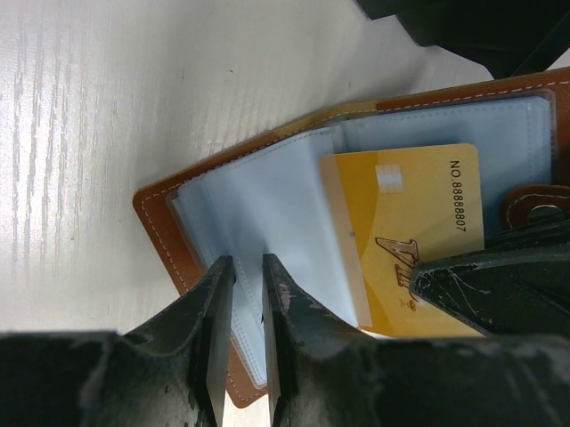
Question: Which way should a wrist camera swing, left or right, to re-center its view from the wallet @ <525, 117> to the orange-tan credit card @ <403, 193>?
Answer: left

Question: After mirroring the image left-to-right, on which side of the gripper, right or left, would the orange-tan credit card @ <403, 193> sit?
Answer: left

Question: A horizontal line sweeps down the photo from the top edge. Which of the orange-tan credit card @ <403, 193> or the wallet @ <525, 117> does it touch first?
Answer: the wallet

